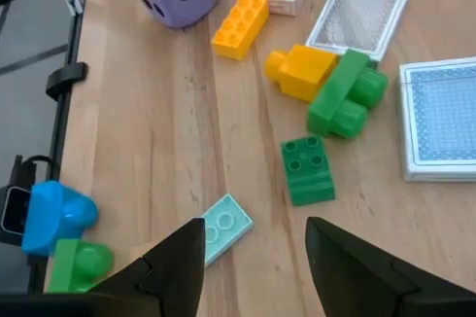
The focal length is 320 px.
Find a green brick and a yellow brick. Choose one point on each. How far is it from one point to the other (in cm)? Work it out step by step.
Green brick: at (306, 164), depth ~ 23.4 cm
Yellow brick: at (244, 22), depth ~ 30.8 cm
Offset across the image ~ 14.8 cm
Depth offset = 30.8 - 23.4 = 7.4 cm
Distance = sqrt(offset across the image**2 + depth offset**2) = sqrt(14.8**2 + 7.4**2) = 16.5 cm
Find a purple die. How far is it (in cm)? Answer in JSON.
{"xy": [179, 13], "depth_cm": 33.9}
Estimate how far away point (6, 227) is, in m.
0.269
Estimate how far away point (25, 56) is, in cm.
205.6
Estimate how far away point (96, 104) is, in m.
0.364
